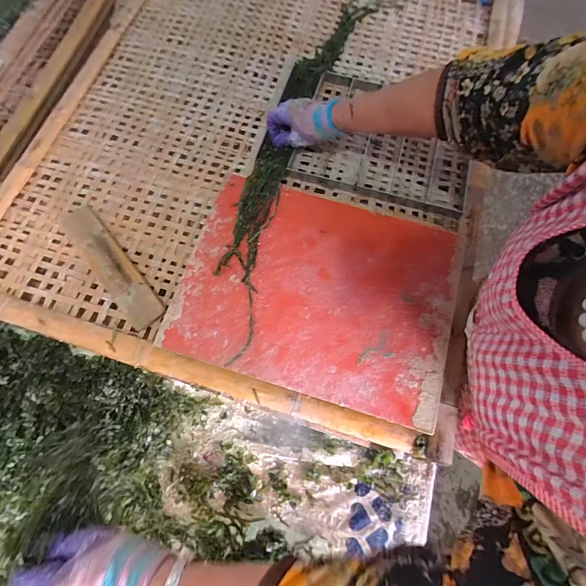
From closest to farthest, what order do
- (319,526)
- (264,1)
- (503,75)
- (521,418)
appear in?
(521,418), (503,75), (319,526), (264,1)

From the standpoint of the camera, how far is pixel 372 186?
58.9 centimetres

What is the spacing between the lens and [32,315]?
485mm

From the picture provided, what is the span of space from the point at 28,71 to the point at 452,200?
0.87 meters

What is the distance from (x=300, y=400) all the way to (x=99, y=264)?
34.7cm

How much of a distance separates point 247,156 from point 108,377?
455 millimetres

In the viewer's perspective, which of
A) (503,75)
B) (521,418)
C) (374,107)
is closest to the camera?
(521,418)

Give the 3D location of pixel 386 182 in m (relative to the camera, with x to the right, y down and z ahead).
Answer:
(0.171, -0.201, 0.592)

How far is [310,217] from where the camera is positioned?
1.758 ft

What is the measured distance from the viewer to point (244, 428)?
534 millimetres

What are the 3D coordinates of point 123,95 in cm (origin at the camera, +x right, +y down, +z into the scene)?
(-33.7, -39.3, 64.7)

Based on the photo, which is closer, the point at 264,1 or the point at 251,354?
the point at 251,354

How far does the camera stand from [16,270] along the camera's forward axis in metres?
0.52

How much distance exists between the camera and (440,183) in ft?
1.95

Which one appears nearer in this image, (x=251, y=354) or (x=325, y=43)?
(x=251, y=354)

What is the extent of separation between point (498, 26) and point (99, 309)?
1.04 meters

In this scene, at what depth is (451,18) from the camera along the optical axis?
76.4 cm

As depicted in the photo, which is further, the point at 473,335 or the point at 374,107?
the point at 374,107

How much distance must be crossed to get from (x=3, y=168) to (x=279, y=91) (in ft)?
1.82

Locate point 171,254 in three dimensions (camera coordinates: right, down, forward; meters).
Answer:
(-0.197, -0.062, 0.529)

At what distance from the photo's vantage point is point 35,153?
587mm

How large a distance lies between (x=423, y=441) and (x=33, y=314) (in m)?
0.59

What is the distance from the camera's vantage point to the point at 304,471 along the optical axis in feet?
1.69
